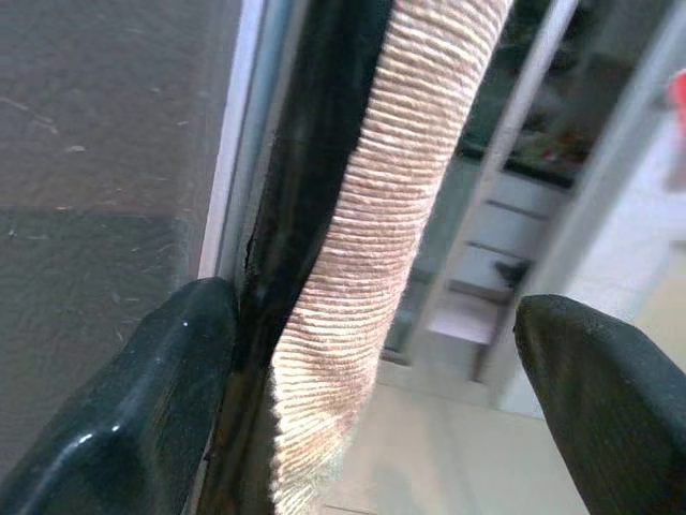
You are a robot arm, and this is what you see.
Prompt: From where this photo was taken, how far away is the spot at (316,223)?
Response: 8.9cm

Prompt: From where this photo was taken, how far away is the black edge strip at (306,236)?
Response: 9.0cm

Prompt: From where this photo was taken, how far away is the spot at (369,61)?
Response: 7.5cm

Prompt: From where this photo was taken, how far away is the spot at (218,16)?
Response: 8.2cm

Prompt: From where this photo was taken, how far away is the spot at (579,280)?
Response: 111.5cm

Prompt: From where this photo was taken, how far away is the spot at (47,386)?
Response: 11.3cm

